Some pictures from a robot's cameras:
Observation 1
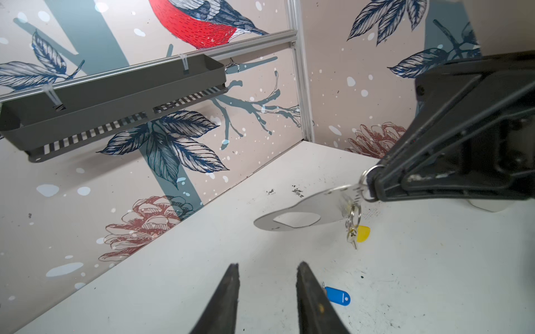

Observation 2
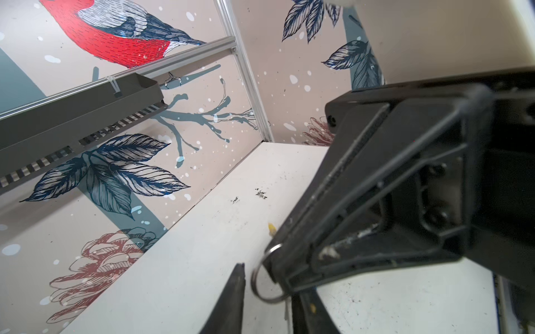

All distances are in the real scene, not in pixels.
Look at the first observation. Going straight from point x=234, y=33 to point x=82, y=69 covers 42 centimetres.
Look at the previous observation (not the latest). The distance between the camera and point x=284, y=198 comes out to 59 centimetres.
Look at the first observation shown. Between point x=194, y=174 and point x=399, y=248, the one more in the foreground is point x=399, y=248.
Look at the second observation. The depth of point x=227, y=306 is 7 centimetres.
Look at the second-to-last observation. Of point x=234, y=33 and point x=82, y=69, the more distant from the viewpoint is point x=234, y=33.
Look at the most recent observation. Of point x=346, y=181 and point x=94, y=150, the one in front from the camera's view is point x=346, y=181.
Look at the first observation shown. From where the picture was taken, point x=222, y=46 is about 57 centimetres away.
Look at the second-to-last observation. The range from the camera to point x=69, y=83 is 38 centimetres.
